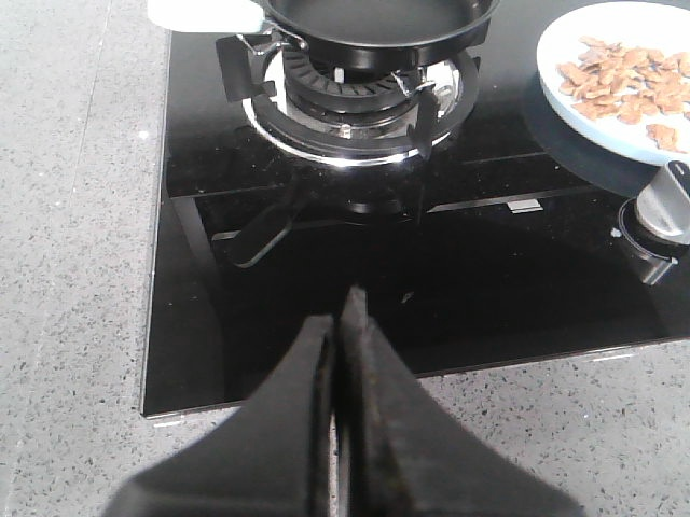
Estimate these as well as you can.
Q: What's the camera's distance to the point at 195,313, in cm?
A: 30.3 centimeters
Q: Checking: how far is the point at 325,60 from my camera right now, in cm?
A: 33.0 centimeters
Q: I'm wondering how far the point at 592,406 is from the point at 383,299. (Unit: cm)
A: 12.0 centimeters
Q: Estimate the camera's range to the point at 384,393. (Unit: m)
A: 0.083 meters
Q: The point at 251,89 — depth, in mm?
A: 387 millimeters
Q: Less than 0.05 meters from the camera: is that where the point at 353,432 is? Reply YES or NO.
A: NO
